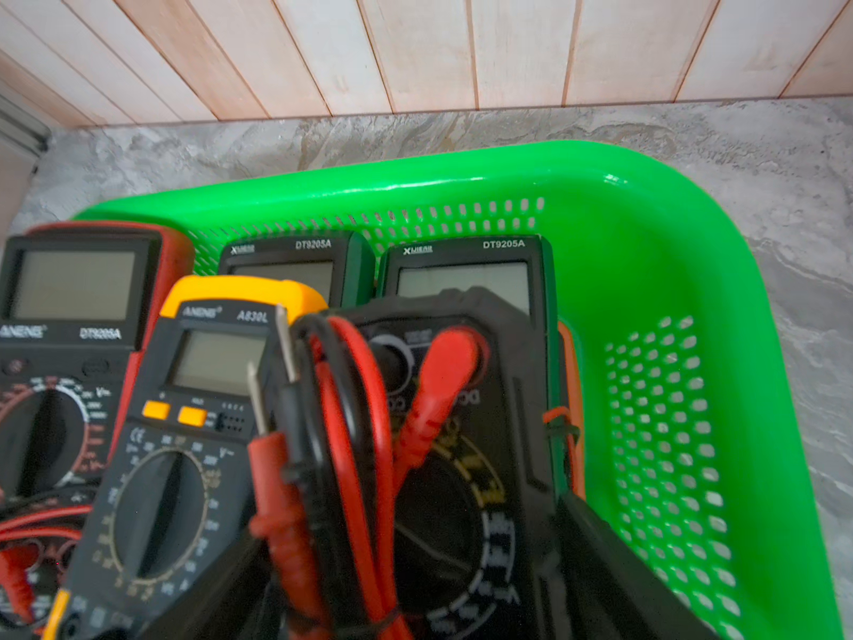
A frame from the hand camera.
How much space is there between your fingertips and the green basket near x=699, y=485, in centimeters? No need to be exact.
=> roughly 11 centimeters
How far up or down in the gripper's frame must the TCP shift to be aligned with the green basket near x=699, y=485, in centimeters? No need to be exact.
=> down by 2 centimeters
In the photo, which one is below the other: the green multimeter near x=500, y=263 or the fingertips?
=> the fingertips
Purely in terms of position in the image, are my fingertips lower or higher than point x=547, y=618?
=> higher
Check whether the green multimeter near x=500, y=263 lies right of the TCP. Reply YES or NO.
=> YES
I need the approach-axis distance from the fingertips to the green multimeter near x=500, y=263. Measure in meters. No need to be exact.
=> roughly 0.10 meters
